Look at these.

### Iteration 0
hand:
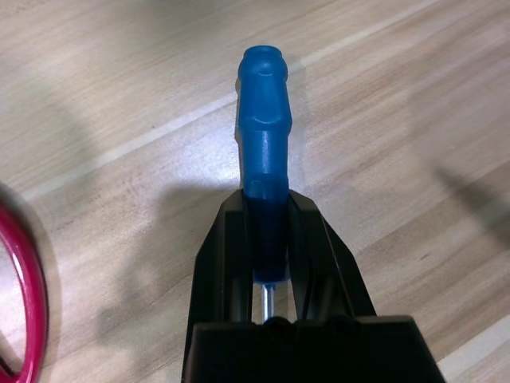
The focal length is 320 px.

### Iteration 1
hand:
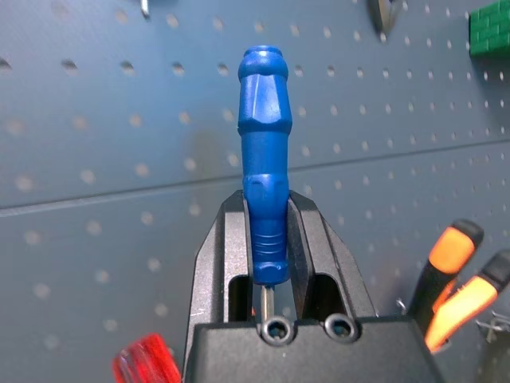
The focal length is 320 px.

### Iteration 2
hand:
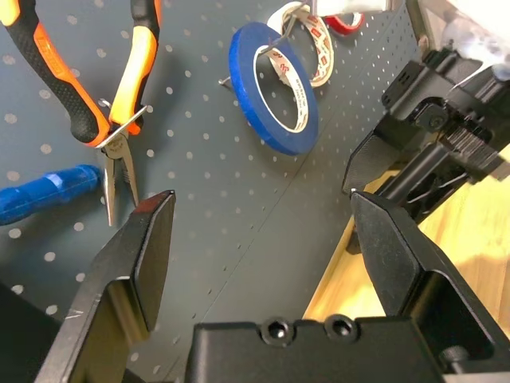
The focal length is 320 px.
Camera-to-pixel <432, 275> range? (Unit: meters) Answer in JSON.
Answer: {"result_m": 0.082}
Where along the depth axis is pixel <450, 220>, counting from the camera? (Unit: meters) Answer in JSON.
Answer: {"result_m": 0.365}
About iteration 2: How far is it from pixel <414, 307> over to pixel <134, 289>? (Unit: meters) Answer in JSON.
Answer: {"result_m": 0.077}
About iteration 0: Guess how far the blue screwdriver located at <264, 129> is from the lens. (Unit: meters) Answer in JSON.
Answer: {"result_m": 0.127}
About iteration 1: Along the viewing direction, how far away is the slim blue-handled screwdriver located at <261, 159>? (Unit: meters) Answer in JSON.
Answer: {"result_m": 0.173}
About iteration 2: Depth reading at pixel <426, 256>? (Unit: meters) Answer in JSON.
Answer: {"result_m": 0.086}
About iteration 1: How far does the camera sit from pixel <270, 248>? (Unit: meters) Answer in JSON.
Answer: {"result_m": 0.174}
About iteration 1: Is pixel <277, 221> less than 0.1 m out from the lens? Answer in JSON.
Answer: {"result": false}
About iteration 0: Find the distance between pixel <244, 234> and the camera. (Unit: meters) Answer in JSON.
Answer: {"result_m": 0.098}
